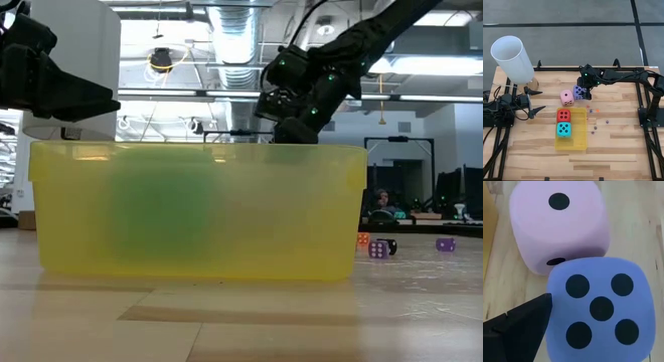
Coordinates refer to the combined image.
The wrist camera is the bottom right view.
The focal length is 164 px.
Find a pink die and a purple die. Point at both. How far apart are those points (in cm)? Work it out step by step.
Pink die: at (558, 224), depth ≈ 12.8 cm
Purple die: at (599, 308), depth ≈ 11.3 cm
Gap across the image ≈ 7.0 cm
Depth gap = 12.8 − 11.3 = 1.5 cm
Straight-line distance = √(gap across the image² + depth gap²) = √(7.0² + 1.5²) = 7.2 cm
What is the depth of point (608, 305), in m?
0.114
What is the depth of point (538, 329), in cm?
8.7
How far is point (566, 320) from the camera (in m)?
0.109
